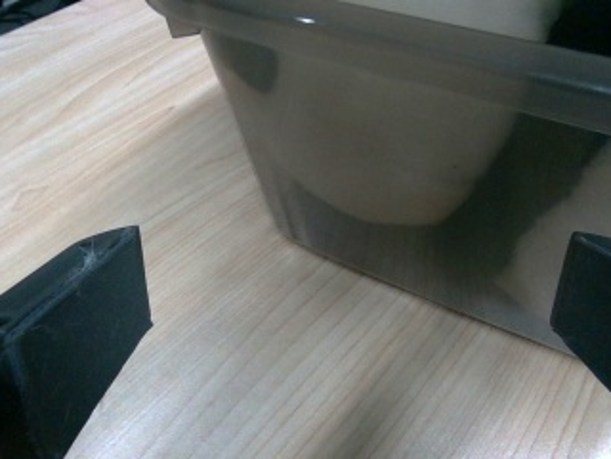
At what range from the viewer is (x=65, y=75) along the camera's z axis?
0.301m

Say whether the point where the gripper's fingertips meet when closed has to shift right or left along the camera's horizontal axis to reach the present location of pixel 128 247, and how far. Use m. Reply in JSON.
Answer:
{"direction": "left", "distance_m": 0.045}

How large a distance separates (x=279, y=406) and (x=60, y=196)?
17.2 cm

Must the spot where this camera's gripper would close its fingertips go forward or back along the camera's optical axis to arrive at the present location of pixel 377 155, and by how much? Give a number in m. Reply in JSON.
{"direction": "forward", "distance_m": 0.020}

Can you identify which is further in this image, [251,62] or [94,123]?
[94,123]

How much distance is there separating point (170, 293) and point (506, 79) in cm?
16.6

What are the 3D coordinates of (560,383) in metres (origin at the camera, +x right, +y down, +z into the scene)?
(0.101, 0.061, 0.162)

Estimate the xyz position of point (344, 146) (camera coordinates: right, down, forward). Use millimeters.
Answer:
(13, -28, 137)

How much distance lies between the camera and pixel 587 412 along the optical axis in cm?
15.5

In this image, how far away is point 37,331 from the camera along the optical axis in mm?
56

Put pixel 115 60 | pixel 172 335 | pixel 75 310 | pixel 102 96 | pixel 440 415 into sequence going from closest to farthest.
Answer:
pixel 75 310, pixel 440 415, pixel 172 335, pixel 102 96, pixel 115 60

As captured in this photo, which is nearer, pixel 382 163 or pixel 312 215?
pixel 382 163

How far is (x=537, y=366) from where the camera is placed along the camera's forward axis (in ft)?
0.543

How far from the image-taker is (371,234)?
0.165 metres

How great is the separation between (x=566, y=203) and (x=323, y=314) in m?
0.113

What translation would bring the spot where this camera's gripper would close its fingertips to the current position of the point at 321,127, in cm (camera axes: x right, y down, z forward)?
(-0.6, -4.0, 2.4)

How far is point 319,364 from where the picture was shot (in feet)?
0.566

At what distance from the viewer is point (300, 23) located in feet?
0.298

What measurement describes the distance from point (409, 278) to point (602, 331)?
0.098m

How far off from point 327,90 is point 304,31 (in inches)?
0.76

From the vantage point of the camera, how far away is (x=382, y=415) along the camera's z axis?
160 millimetres

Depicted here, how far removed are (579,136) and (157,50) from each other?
0.309 meters

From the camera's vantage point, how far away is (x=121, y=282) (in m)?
0.076

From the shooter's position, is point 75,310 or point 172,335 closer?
point 75,310

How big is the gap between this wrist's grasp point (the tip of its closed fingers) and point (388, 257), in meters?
0.064

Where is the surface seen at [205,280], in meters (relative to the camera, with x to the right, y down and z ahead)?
(-0.048, 0.024, 0.198)

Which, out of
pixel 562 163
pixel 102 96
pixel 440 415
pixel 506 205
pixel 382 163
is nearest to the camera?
pixel 562 163
